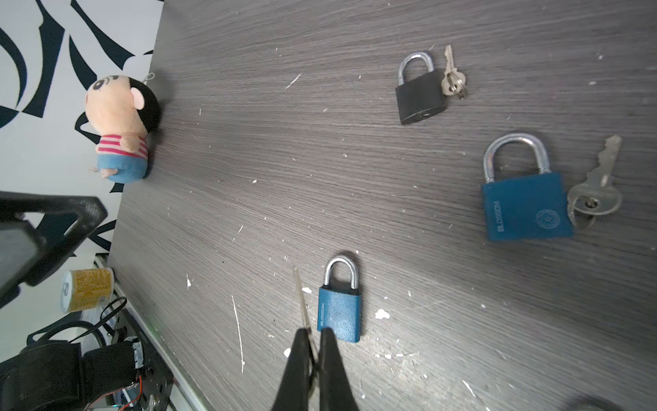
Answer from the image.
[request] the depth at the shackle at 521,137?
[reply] Approximately 142 mm
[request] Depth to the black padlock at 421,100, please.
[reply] Approximately 174 mm
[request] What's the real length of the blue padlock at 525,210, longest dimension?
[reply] Approximately 61 mm
